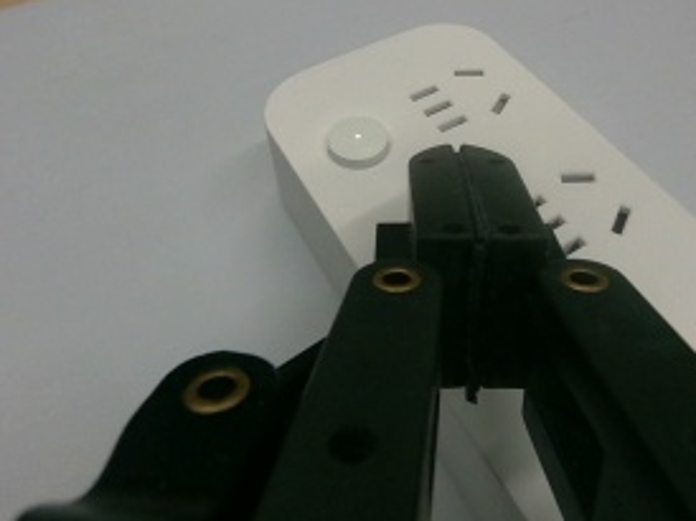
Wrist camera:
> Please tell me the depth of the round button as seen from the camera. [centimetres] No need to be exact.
Maybe 13cm.
